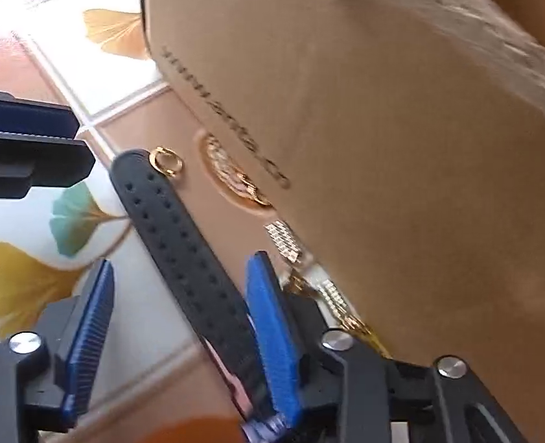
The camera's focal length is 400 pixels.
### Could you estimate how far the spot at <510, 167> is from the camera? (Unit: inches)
3.0in

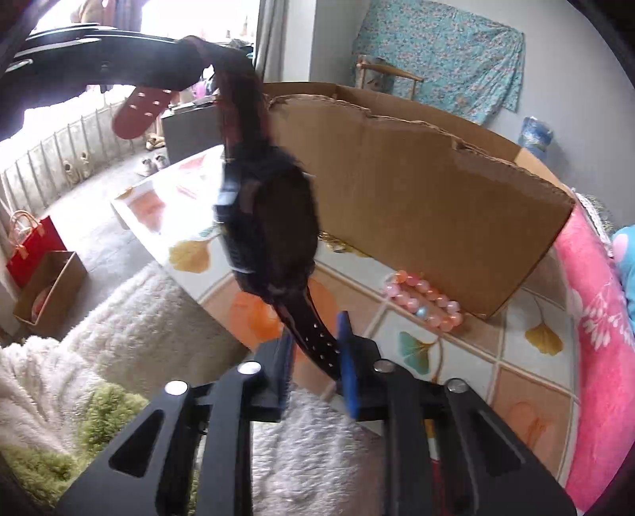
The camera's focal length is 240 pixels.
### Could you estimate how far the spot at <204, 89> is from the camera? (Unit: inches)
50.8in

